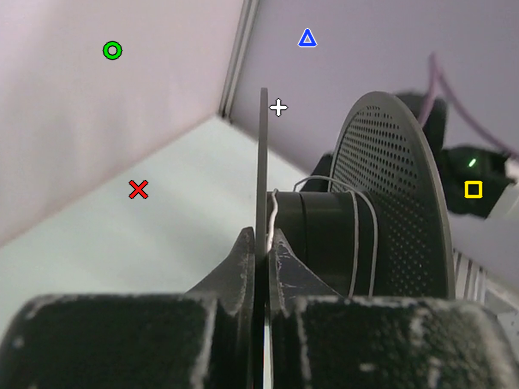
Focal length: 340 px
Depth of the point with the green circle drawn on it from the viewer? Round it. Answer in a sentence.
In camera coordinates, the point with the green circle drawn on it has a depth of 53 cm.

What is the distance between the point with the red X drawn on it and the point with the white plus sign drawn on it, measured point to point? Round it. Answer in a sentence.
The real-world distance between the point with the red X drawn on it and the point with the white plus sign drawn on it is approximately 42 cm.

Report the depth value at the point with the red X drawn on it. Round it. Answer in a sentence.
Seen from the camera, the point with the red X drawn on it lies at a depth of 70 cm.

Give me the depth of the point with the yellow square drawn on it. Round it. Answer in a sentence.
The distance between the camera and the point with the yellow square drawn on it comes out to 37 cm.

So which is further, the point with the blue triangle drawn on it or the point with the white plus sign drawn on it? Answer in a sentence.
Between the point with the blue triangle drawn on it and the point with the white plus sign drawn on it, the more distant from the lens is the point with the white plus sign drawn on it.

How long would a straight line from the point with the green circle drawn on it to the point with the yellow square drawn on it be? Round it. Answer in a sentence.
From the point with the green circle drawn on it to the point with the yellow square drawn on it it is 55 cm.

